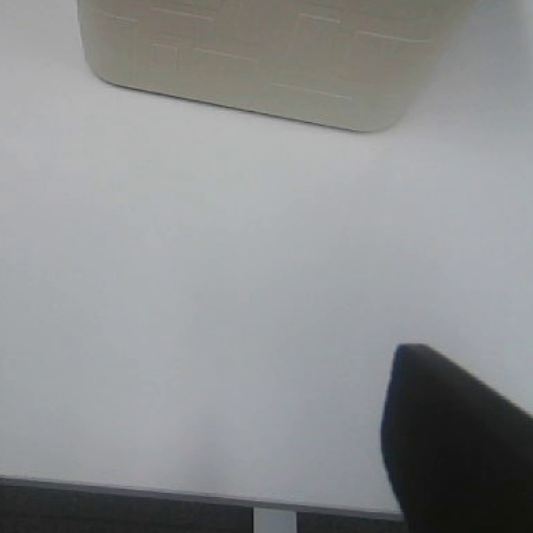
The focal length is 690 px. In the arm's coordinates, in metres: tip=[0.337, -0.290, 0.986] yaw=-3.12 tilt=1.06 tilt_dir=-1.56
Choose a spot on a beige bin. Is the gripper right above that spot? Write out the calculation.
Beige bin: at (295, 2)
Spot straight below the gripper: below the picture
Error right in the picture ≈ 0.060 m
Error up in the picture ≈ 0.215 m
Picture right, in the arm's axes = (cos(yaw), sin(yaw)) = (cos(-3.12), sin(-3.12)) = (-1.000, -0.022)
Picture up, in the arm's axes = (-sin(yaw), cos(yaw)) = (0.022, -1.000)
Move = error right × picture right + error up × picture up = 0.060 × (-1.000, -0.022) + 0.215 × (0.022, -1.000) = (-0.055, -0.216) m
Target = tip + move = (0.337, -0.290) + (-0.055, -0.216) = (0.282, -0.506) m
Length of the move = √((-0.055)² + (-0.216)²) = 0.223 m
Lined up (within 0.02 m)? 0.223 ≥ 0.02, so no
